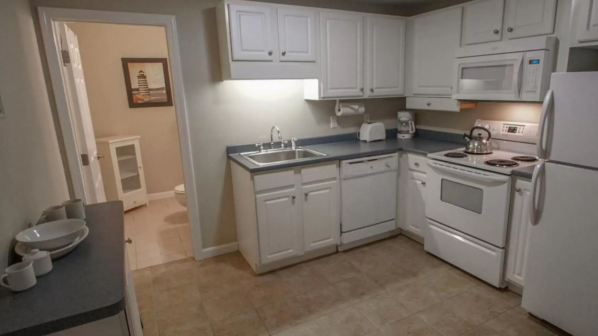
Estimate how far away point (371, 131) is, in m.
3.721
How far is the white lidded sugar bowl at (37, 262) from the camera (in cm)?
137.2
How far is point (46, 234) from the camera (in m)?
1.646
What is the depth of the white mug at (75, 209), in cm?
192.9
